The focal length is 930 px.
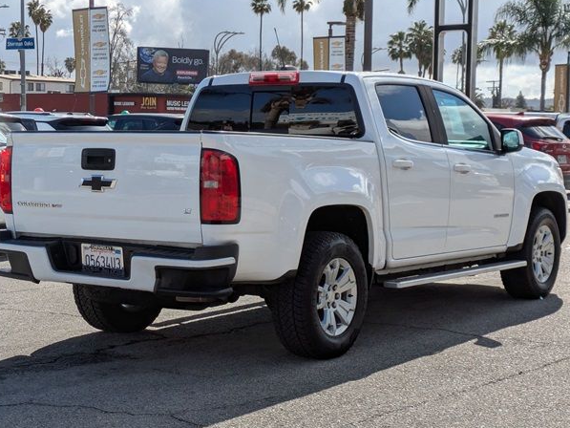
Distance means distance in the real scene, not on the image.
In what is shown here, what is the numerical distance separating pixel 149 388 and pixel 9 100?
7141 centimetres

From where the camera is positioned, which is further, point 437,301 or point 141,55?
point 141,55

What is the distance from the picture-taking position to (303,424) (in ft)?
16.2

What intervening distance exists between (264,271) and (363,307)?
41.7 inches

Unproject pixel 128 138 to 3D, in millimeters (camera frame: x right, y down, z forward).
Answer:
(-971, -471, 5781)

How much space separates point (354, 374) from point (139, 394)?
1.40 metres

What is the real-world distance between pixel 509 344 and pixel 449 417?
191cm

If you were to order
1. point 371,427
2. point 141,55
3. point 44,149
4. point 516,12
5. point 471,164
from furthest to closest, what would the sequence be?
point 141,55 → point 516,12 → point 471,164 → point 44,149 → point 371,427

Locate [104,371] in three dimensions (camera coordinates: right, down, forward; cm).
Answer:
(-118, 103, 608)

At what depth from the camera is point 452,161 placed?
295 inches

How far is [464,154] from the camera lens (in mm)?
7709

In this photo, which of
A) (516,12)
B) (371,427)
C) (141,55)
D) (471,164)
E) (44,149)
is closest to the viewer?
(371,427)

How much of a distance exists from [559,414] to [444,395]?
26.6 inches

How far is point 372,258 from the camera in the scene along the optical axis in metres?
6.70

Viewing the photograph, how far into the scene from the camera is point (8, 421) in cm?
499

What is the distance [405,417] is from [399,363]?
1.21 meters

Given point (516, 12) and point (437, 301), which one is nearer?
point (437, 301)

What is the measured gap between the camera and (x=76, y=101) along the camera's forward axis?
60.7 metres

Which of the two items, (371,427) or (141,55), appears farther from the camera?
(141,55)

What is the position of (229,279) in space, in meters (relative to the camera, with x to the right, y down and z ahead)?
(-0.33, 0.39, 5.59)

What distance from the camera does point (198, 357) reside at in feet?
21.2

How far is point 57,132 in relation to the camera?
19.9 feet

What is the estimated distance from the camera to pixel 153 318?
7.34 meters
